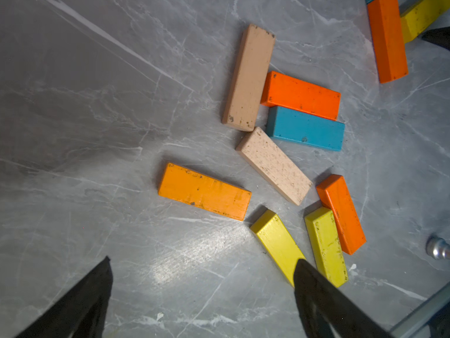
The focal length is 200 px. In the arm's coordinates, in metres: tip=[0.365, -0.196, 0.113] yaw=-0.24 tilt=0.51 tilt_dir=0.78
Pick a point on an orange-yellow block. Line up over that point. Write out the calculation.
Orange-yellow block: pixel (188, 187)
Going straight down, the gripper lands at: (177, 212)
Error right in the picture ≈ 0.007 m
Error up in the picture ≈ 0.024 m
Picture right, in the arm's axes = (cos(yaw), sin(yaw)) = (cos(-0.24), sin(-0.24)) = (0.971, -0.238)
Picture up, in the arm's axes = (-sin(yaw), cos(yaw)) = (0.238, 0.971)
Move = error right × picture right + error up × picture up = 0.007 × (0.971, -0.238) + 0.024 × (0.238, 0.971) = (0.013, 0.022) m
Goal = tip + move = (0.365, -0.196) + (0.013, 0.022) = (0.378, -0.174) m
Length of the move = √(0.013² + 0.022²) = 0.026 m
Already lined up (within 0.02 m)? 0.026 ≥ 0.02, so no
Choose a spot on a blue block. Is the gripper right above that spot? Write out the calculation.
Blue block: pixel (293, 126)
Going straight down, the gripper lands at: (177, 212)
Error right in the picture ≈ 0.116 m
Error up in the picture ≈ 0.077 m
Picture right, in the arm's axes = (cos(yaw), sin(yaw)) = (cos(-0.24), sin(-0.24)) = (0.971, -0.238)
Picture up, in the arm's axes = (-sin(yaw), cos(yaw)) = (0.238, 0.971)
Move = error right × picture right + error up × picture up = 0.116 × (0.971, -0.238) + 0.077 × (0.238, 0.971) = (0.131, 0.047) m
Goal = tip + move = (0.365, -0.196) + (0.131, 0.047) = (0.496, -0.149) m
Length of the move = √(0.131² + 0.047²) = 0.139 m
Lined up (within 0.02 m)? 0.139 ≥ 0.02, so no
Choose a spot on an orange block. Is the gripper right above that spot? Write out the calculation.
Orange block: pixel (332, 190)
Going straight down, the gripper lands at: (177, 212)
Error right in the picture ≈ 0.171 m
Error up in the picture ≈ 0.012 m
Picture right, in the arm's axes = (cos(yaw), sin(yaw)) = (cos(-0.24), sin(-0.24)) = (0.971, -0.238)
Picture up, in the arm's axes = (-sin(yaw), cos(yaw)) = (0.238, 0.971)
Move = error right × picture right + error up × picture up = 0.171 × (0.971, -0.238) + 0.012 × (0.238, 0.971) = (0.169, -0.029) m
Goal = tip + move = (0.365, -0.196) + (0.169, -0.029) = (0.534, -0.225) m
Length of the move = √(0.169² + (-0.029)²) = 0.171 m
Lined up (within 0.02 m)? 0.171 ≥ 0.02, so no
